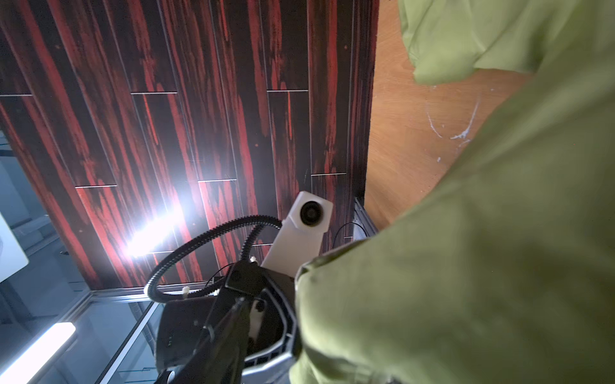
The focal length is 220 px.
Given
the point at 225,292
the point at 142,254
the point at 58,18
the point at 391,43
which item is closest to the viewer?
the point at 225,292

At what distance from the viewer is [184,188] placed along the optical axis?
0.642 m

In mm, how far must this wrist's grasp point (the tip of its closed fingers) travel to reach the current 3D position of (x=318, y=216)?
106

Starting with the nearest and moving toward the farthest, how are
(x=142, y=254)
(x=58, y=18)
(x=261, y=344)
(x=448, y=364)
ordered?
(x=448, y=364) < (x=261, y=344) < (x=58, y=18) < (x=142, y=254)

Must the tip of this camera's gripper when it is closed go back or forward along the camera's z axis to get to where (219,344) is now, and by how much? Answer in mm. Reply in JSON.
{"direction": "back", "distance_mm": 26}

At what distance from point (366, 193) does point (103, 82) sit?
0.719 meters

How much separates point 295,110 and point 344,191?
0.283 meters

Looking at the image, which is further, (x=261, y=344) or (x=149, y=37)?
(x=149, y=37)

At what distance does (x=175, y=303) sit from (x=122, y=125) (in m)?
0.579

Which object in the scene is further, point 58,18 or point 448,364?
point 58,18

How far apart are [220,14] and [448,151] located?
56.2 cm

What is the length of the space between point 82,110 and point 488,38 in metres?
0.815

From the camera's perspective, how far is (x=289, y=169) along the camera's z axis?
2.153 ft

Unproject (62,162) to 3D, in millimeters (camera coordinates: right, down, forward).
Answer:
(-686, -70, 584)

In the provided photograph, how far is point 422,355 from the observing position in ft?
0.216

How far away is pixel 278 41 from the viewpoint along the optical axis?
531mm

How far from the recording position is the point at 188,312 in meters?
0.202

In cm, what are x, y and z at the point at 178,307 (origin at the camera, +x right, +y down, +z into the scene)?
(-12.8, 10.4, 20.2)

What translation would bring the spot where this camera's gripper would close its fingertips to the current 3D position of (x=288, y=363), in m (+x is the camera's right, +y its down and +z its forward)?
(-0.012, 0.029, 0.010)

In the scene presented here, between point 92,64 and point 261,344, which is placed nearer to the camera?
point 261,344

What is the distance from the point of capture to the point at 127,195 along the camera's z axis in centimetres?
63.4

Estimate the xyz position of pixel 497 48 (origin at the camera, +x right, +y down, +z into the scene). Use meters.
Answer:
(0.124, -0.090, 0.145)

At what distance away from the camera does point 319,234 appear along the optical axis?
0.655 ft

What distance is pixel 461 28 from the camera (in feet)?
0.581

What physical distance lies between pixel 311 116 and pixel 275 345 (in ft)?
1.849

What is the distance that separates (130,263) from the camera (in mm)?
723

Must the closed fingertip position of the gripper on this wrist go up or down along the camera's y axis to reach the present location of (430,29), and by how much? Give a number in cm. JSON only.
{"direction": "up", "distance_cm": 20.8}
